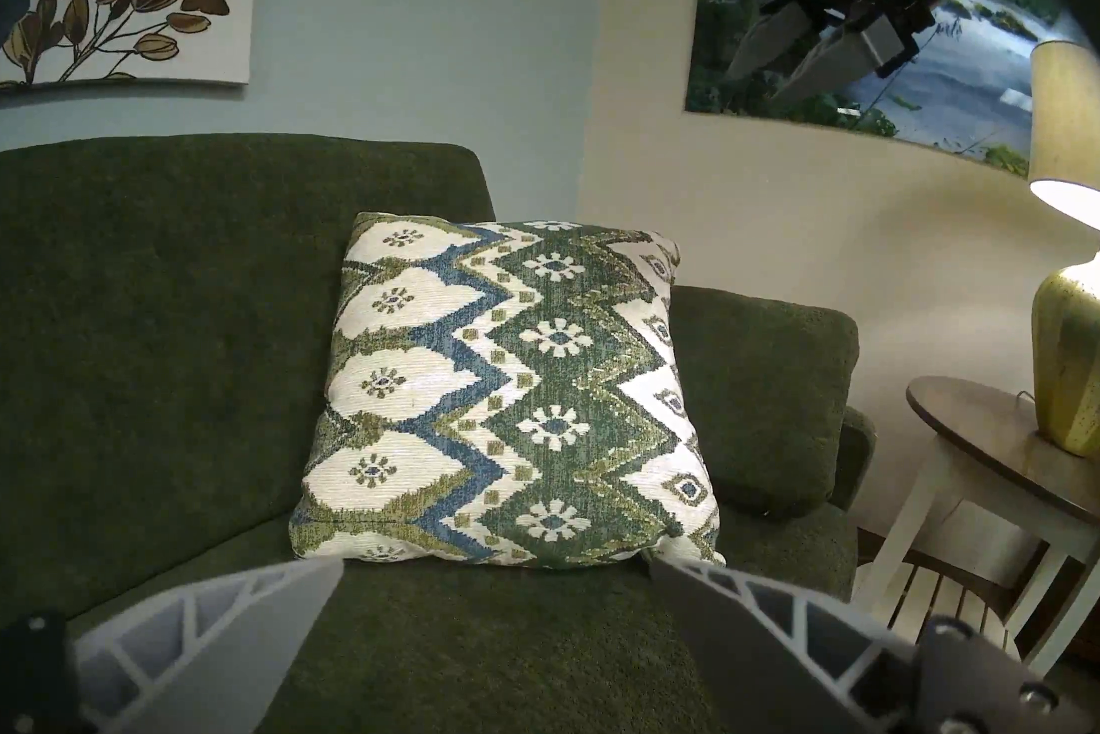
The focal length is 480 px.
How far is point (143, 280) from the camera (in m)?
0.414
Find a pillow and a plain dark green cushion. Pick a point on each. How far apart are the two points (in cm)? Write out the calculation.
Pillow: pixel (502, 420), depth ~ 41.1 cm
Plain dark green cushion: pixel (764, 366), depth ~ 56.0 cm
Offset in the image plane ~ 32.3 cm
Depth offset = 56.0 - 41.1 = 14.9 cm
Total distance = sqrt(offset in the image plane**2 + depth offset**2) = sqrt(32.3**2 + 14.9**2) = 35.6 cm
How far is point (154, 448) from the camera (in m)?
0.422
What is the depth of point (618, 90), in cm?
145.8
